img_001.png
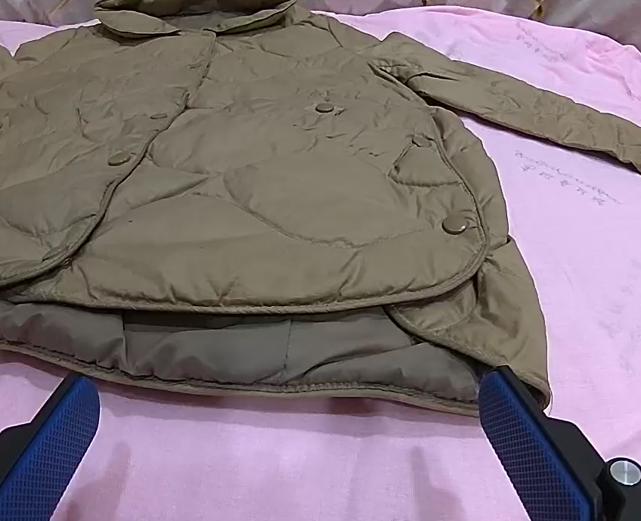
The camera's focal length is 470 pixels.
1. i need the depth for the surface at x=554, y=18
Around 67.2 centimetres
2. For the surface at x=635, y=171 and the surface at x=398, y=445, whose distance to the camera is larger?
The surface at x=635, y=171
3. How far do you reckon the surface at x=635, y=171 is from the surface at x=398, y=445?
Around 38.1 centimetres
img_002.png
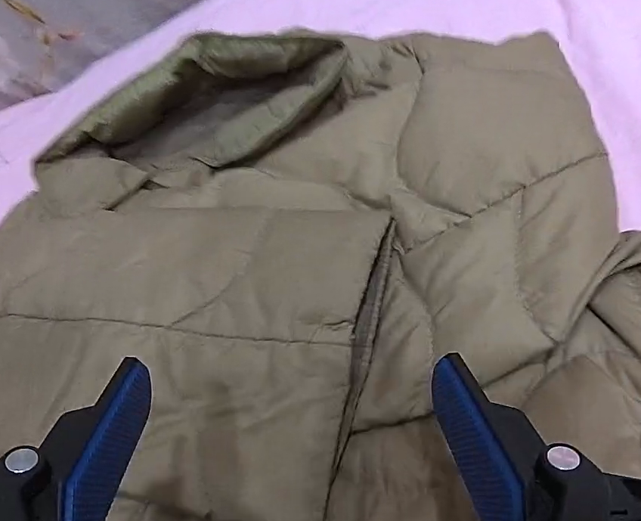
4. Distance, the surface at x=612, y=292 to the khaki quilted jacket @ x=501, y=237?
Around 5.0 centimetres
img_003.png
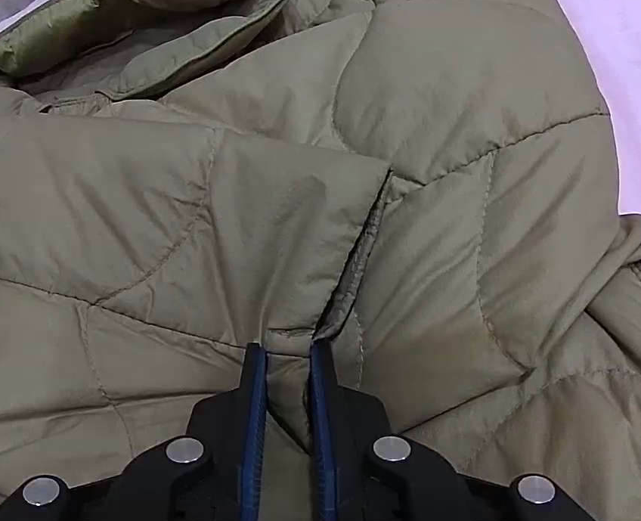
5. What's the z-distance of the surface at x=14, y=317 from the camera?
Around 11.8 centimetres
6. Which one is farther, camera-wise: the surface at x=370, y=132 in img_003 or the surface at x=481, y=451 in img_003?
The surface at x=370, y=132 in img_003
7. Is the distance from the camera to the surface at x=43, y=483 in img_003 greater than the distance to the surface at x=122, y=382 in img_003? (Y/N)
N
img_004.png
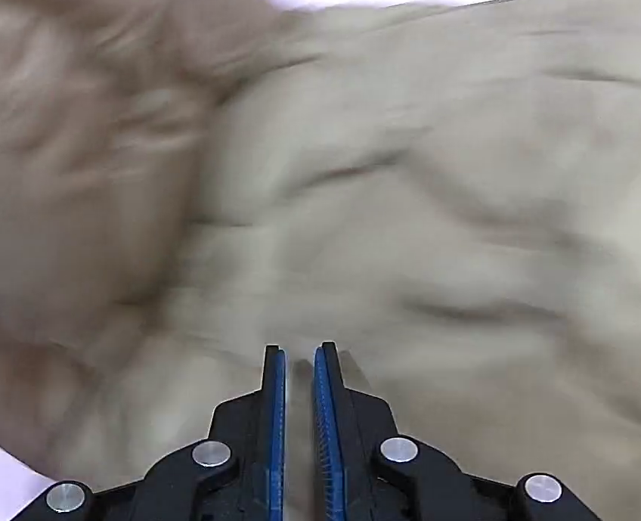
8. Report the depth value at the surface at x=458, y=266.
Around 12.6 centimetres
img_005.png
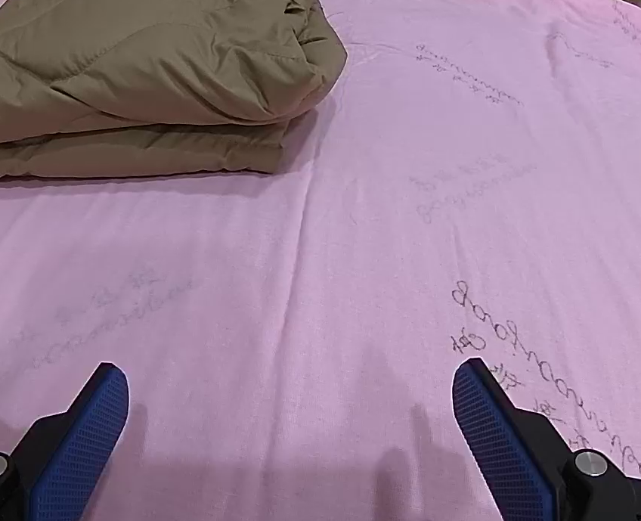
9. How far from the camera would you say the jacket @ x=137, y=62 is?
Around 18.9 centimetres
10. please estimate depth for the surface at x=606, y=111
Around 33.5 centimetres
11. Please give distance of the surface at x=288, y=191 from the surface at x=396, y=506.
Around 15.7 centimetres
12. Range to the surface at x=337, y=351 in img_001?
Around 16.3 centimetres
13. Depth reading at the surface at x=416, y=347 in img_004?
Around 12.4 centimetres
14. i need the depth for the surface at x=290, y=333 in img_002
Around 17.1 centimetres
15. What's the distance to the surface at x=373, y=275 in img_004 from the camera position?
Around 13.6 centimetres
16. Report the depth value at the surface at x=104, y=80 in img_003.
Around 22.9 centimetres
